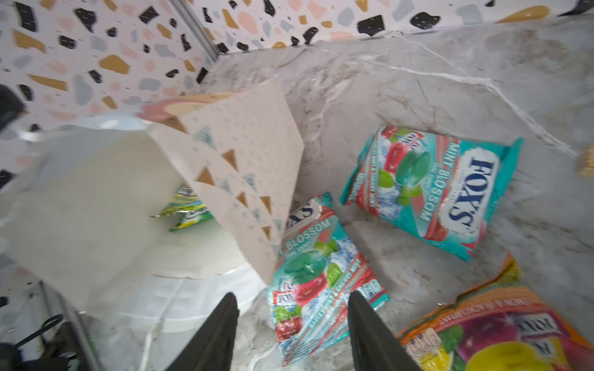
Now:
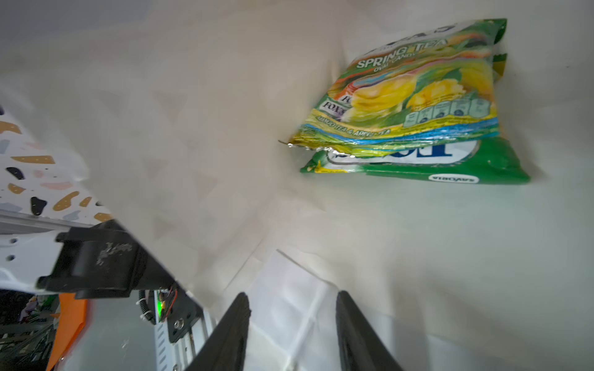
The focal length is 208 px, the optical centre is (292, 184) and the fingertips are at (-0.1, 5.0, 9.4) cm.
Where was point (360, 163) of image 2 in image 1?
[201, 213]
